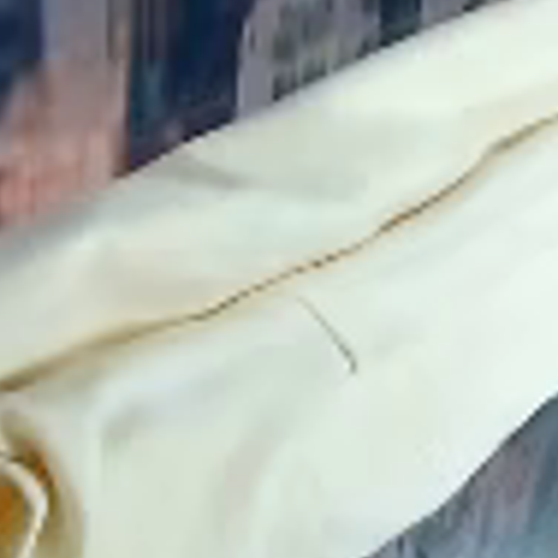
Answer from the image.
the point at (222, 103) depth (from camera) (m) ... 0.367
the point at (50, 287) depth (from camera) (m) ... 0.319
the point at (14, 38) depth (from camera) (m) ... 0.300
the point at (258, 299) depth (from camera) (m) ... 0.396
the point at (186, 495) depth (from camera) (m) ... 0.384
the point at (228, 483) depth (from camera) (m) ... 0.400
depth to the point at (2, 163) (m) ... 0.308
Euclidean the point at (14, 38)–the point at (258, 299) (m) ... 0.121
